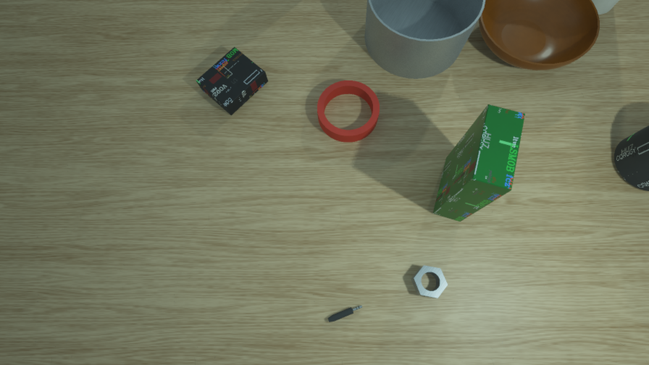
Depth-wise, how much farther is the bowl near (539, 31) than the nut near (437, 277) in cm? 12.6 cm
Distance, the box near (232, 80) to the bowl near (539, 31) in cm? 51.6 cm
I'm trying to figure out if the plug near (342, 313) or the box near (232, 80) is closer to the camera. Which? the plug
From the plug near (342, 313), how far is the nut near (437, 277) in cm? 13.6 cm
